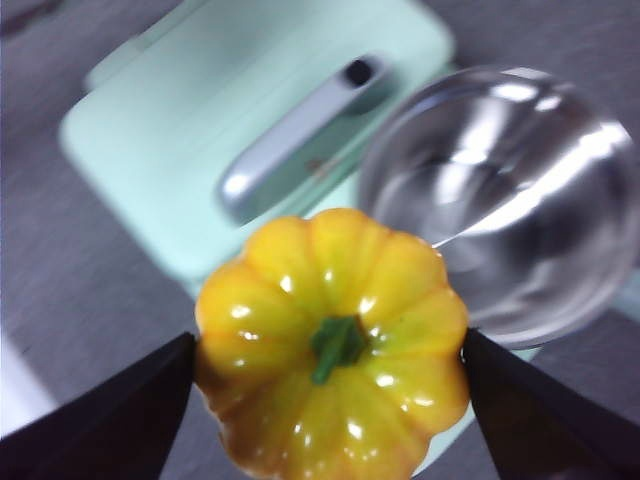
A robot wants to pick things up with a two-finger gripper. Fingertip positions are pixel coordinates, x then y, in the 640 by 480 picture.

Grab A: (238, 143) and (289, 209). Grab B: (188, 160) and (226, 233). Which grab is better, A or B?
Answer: A

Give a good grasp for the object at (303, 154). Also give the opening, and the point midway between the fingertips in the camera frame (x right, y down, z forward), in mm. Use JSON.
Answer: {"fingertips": [[263, 115], [332, 181]], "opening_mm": 66, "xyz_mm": [-20, -60, 297]}

